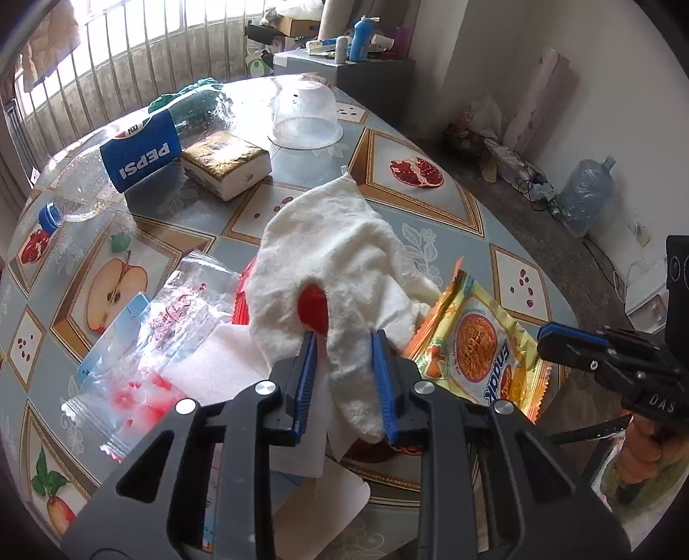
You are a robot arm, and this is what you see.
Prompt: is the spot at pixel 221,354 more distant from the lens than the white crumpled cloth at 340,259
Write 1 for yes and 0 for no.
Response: 0

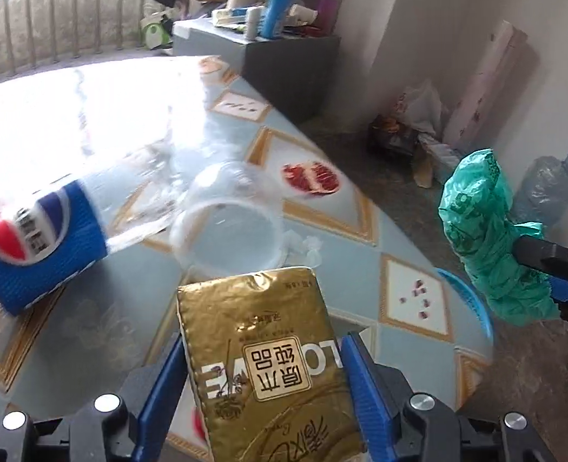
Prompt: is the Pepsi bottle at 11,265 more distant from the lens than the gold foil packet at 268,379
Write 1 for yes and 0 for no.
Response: 1

